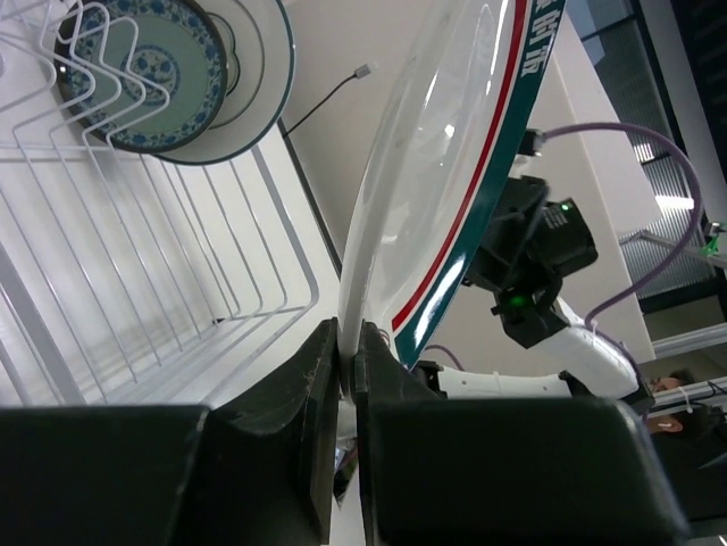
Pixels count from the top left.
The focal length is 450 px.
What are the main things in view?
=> Dishes, a wire dish rack, black gripper jaws, a robot arm, cables, a person
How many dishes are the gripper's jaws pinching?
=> Just one.
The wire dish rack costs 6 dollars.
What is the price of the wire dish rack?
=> The wire dish rack costs 6 dollars.
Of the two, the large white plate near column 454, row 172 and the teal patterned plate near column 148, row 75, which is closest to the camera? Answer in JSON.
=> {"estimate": "large white plate"}
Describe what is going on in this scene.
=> A black gripper is holding a white dish with a red and teal rim beside a white wire dish rack. Other dishes already stand in the rack, including one with a blue floral pattern. A black and white robot arm and part of a person can be seen in the background.
